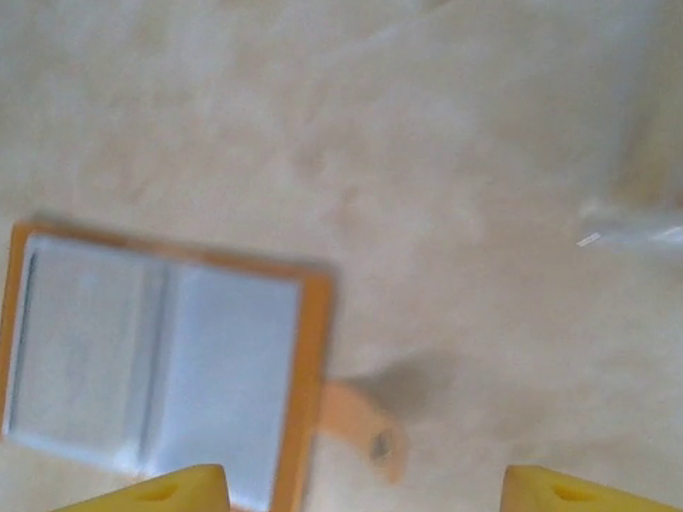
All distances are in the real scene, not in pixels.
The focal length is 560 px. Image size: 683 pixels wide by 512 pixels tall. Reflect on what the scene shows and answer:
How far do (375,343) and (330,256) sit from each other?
39mm

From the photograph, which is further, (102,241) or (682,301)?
(102,241)

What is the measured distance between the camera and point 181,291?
0.768ft

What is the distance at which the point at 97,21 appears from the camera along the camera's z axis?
0.869 feet

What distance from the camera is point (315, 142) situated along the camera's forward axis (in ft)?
0.749

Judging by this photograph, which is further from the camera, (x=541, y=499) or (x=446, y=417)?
(x=446, y=417)

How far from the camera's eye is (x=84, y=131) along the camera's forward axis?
265 mm

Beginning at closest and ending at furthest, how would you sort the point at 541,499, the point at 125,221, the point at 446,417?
the point at 541,499 → the point at 446,417 → the point at 125,221

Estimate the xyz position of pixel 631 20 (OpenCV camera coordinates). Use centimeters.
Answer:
(10.1, -8.2, 19.3)

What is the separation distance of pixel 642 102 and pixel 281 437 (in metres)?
0.178

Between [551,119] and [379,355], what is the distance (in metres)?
0.108

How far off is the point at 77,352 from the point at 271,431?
97 millimetres

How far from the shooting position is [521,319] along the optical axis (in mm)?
200

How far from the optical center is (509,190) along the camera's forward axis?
0.668 feet

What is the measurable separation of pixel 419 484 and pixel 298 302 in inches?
3.31

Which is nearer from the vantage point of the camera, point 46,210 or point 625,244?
point 625,244

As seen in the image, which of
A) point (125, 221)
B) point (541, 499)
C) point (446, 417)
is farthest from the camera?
point (125, 221)

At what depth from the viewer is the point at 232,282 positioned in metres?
0.228

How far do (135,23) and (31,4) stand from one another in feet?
0.201

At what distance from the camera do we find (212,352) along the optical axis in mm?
229

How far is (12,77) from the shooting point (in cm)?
28.0

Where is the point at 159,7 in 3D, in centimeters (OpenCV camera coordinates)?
(-8.0, -11.0, 25.4)

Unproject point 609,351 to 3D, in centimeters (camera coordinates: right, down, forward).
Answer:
(9.4, 3.3, 19.0)
